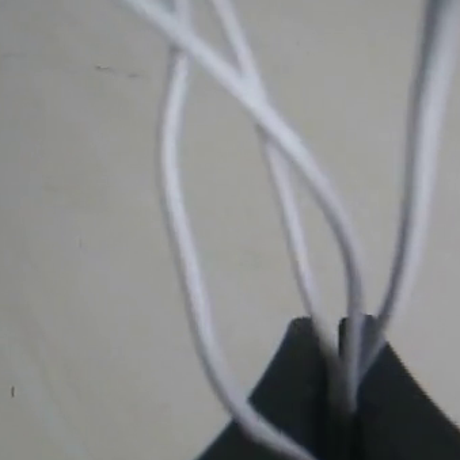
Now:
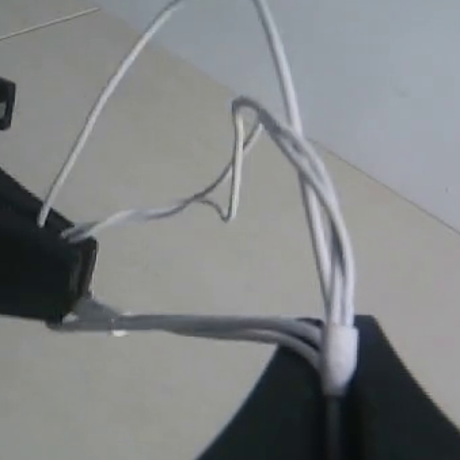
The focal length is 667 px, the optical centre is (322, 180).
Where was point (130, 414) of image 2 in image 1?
[258, 257]
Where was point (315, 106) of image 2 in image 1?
out of view
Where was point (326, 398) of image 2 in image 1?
on the gripper
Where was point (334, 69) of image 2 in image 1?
out of view
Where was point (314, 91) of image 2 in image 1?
out of view
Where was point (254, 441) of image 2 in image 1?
on the gripper
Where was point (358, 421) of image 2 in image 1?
on the gripper
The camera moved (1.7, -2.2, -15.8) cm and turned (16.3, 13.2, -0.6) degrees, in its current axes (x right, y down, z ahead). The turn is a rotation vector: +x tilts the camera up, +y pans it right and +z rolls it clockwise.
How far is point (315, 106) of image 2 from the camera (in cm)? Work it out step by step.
In image 1: out of view, so can't triangulate
Depth by eye: about 77.4 cm
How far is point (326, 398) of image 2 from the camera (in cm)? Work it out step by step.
In image 1: it moves with the camera, so can't triangulate
Depth by eye: about 9.7 cm
